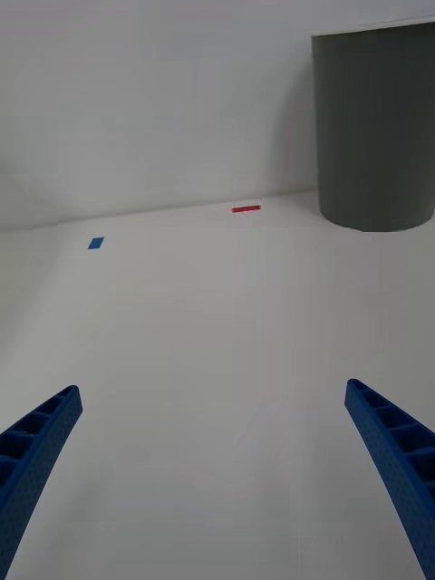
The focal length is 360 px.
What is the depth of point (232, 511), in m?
0.22
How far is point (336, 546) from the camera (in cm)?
19.8
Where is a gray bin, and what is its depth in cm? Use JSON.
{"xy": [375, 128], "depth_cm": 40.1}
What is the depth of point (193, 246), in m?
0.51
